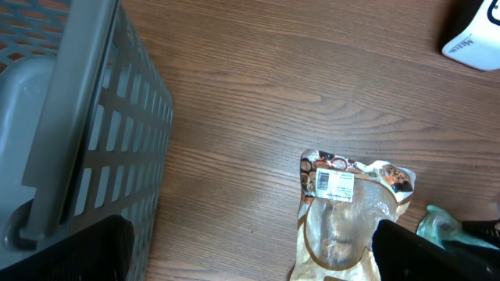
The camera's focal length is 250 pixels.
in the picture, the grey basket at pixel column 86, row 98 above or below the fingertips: Above
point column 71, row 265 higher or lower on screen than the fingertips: Lower
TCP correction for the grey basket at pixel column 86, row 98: Left: 68 mm, up: 42 mm
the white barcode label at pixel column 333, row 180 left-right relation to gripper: Right
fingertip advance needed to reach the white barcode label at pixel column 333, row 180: 211 mm
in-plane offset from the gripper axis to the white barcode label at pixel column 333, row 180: Right: 111 mm, down: 124 mm
